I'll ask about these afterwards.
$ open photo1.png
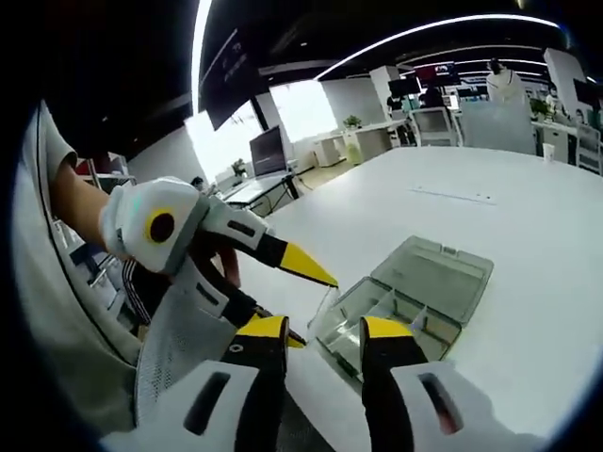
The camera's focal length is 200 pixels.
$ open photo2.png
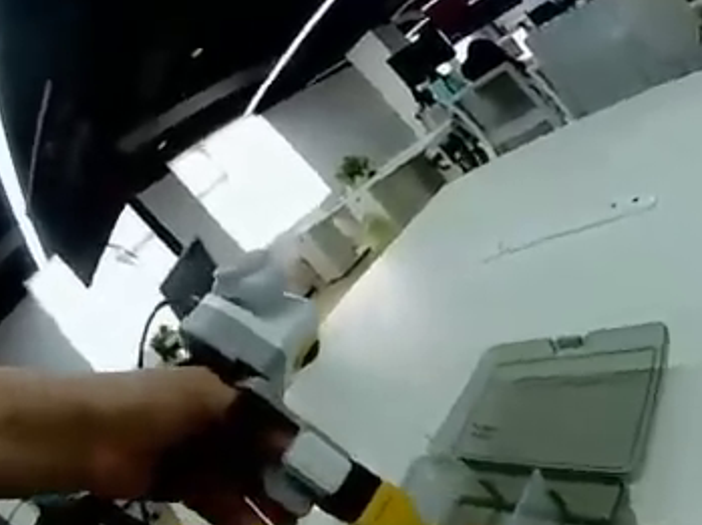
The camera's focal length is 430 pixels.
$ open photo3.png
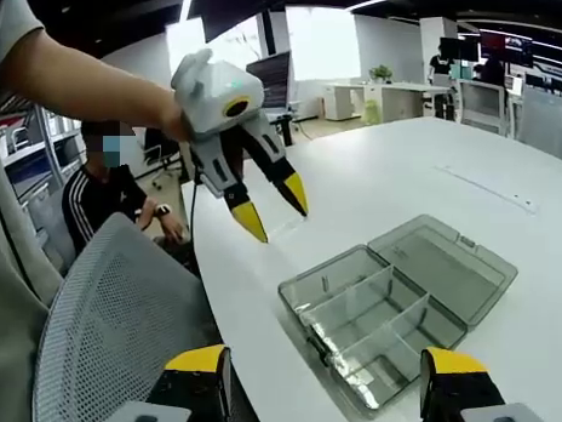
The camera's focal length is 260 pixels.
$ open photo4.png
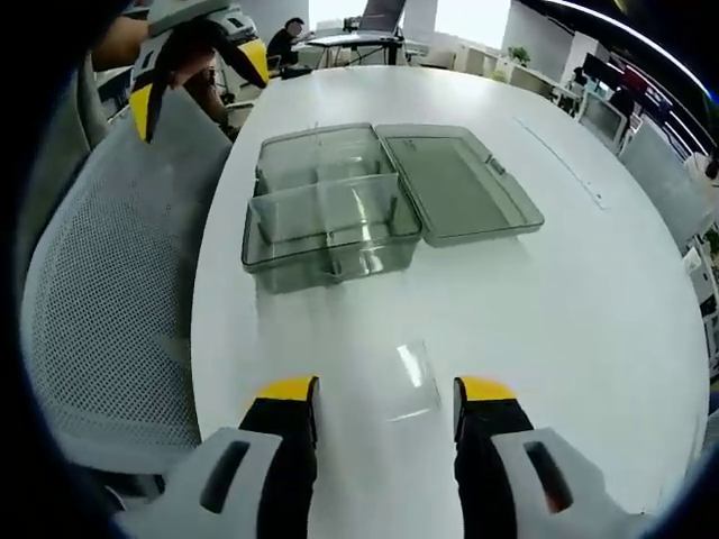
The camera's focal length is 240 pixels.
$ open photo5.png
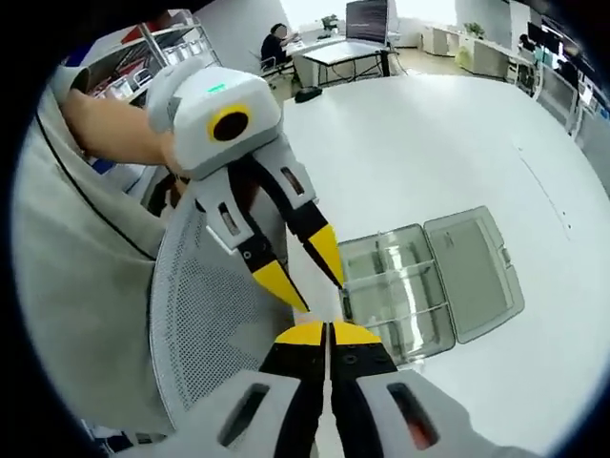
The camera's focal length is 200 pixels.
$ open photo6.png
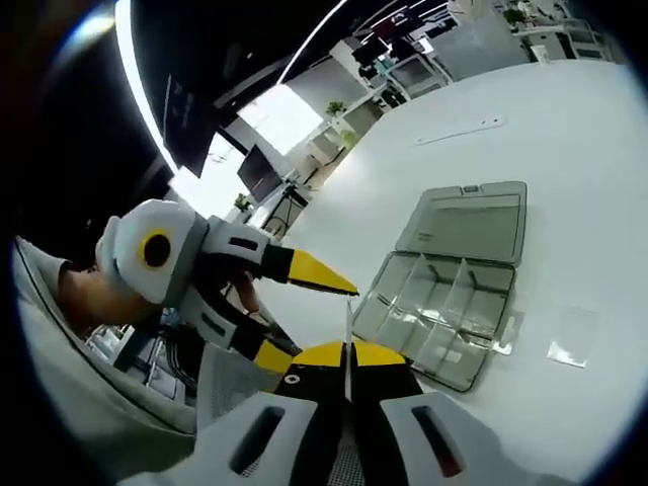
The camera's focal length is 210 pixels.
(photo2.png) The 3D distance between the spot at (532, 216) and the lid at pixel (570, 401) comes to 442 mm.
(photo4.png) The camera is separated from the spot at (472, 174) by 226 mm.
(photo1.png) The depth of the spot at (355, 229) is 499 mm.
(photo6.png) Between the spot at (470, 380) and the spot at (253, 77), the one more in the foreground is the spot at (470, 380).
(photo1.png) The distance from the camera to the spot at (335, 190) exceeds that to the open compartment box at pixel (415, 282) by 546 mm.
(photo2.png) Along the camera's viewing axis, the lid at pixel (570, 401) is 264 mm out.
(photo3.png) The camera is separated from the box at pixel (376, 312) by 255 mm.
